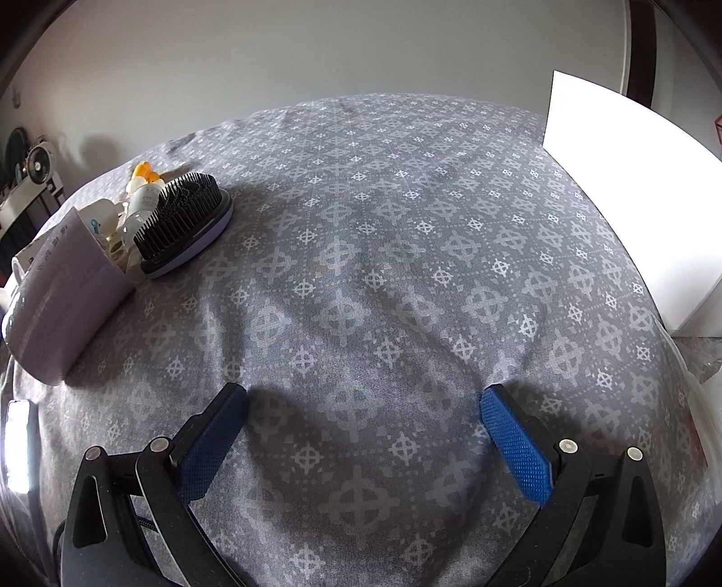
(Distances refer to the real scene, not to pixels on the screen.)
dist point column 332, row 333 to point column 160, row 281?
128 mm
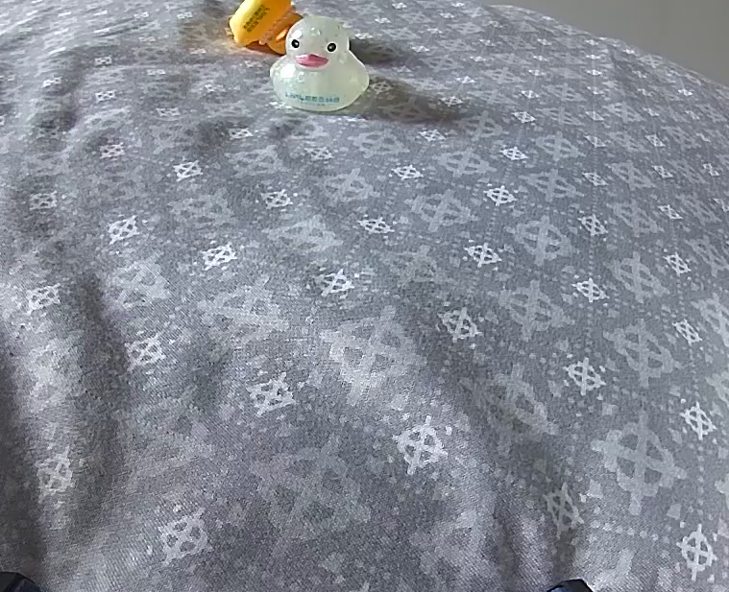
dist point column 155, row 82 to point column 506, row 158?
164 mm
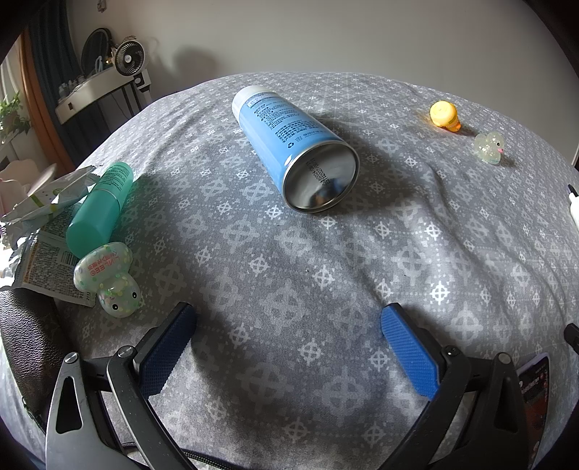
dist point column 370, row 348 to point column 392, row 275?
42 mm
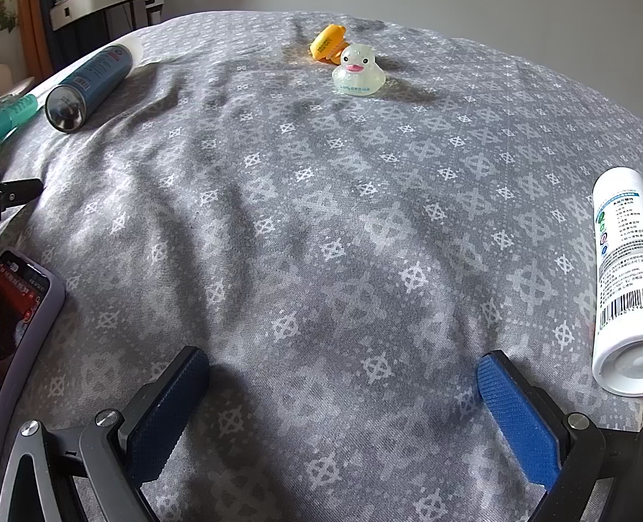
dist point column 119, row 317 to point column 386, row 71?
292 mm
